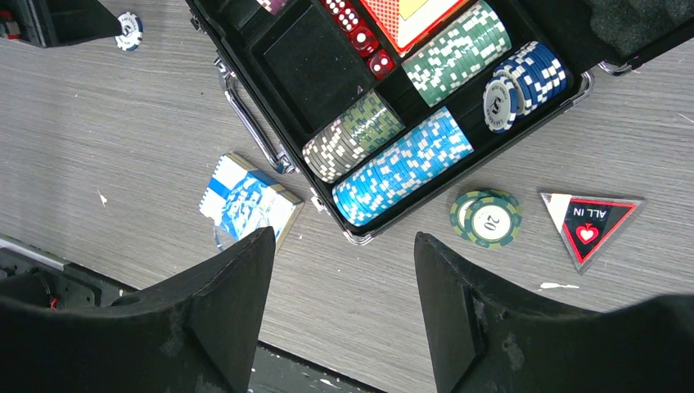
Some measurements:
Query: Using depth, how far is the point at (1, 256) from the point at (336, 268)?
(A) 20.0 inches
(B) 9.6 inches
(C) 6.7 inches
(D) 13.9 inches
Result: (A)
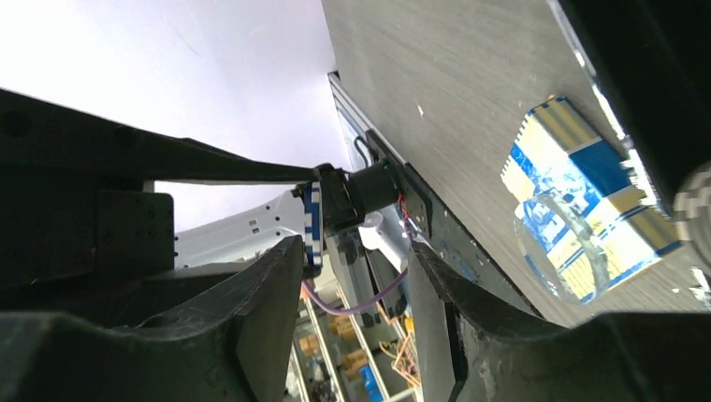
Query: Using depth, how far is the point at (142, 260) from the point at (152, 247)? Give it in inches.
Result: 0.3 inches
